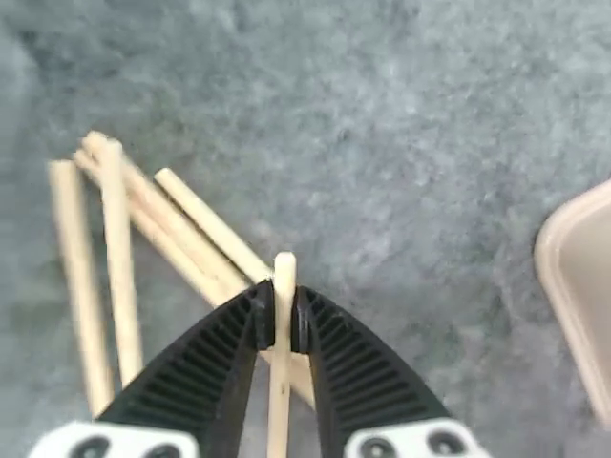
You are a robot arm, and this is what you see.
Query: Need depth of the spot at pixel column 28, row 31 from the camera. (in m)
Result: ~0.123 m.
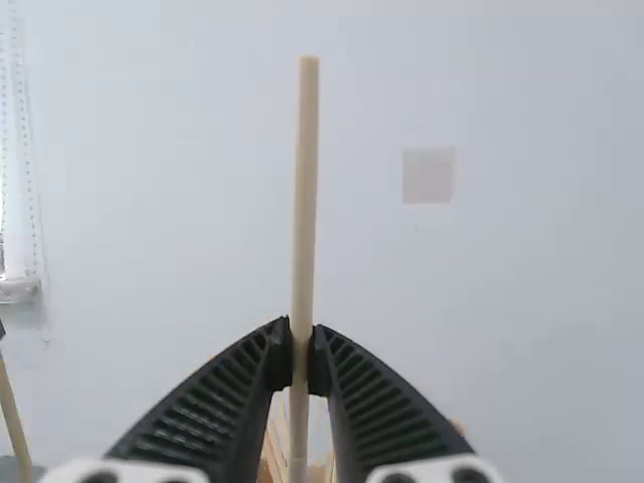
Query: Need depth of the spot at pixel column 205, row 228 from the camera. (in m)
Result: ~0.554 m.
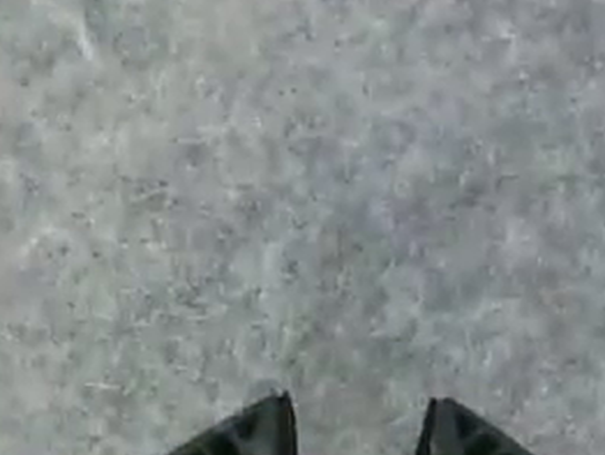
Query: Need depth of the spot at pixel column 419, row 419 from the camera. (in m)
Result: ~0.160 m.
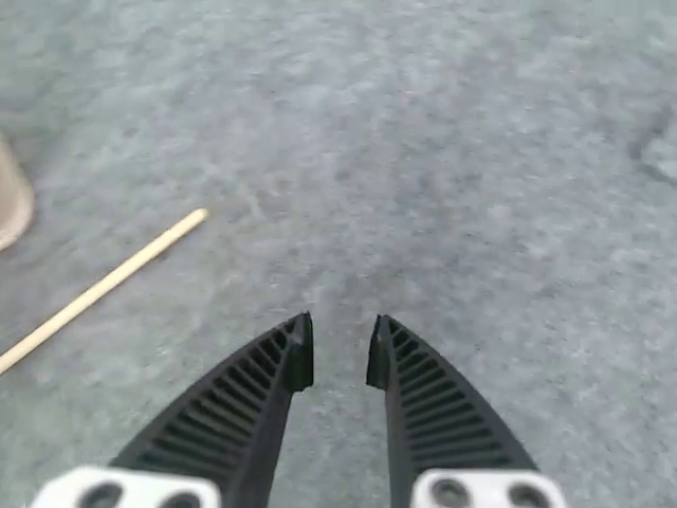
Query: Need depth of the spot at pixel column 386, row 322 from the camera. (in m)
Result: ~0.131 m.
